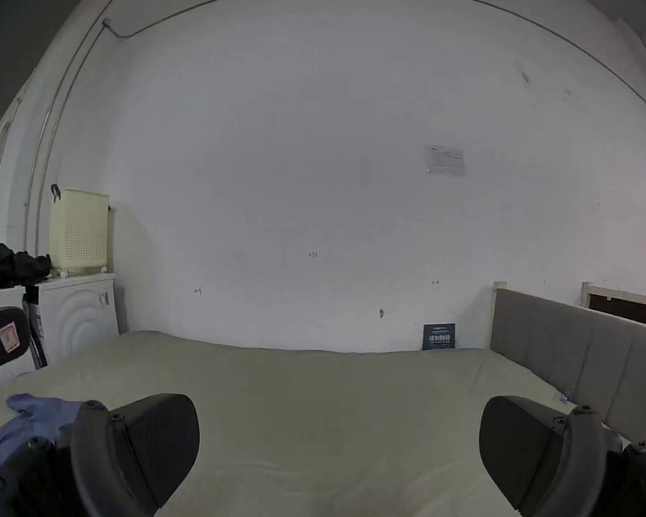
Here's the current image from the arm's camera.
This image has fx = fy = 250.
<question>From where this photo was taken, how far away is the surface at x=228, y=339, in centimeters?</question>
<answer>about 124.3cm</answer>
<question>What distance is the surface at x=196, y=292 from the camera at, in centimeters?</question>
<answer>about 126.2cm</answer>
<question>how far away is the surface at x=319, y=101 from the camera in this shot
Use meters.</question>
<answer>about 1.199m</answer>
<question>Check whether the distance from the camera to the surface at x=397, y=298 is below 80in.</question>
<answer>yes</answer>
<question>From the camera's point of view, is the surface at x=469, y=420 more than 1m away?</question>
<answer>no</answer>
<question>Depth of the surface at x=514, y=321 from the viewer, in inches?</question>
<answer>about 33.6in</answer>
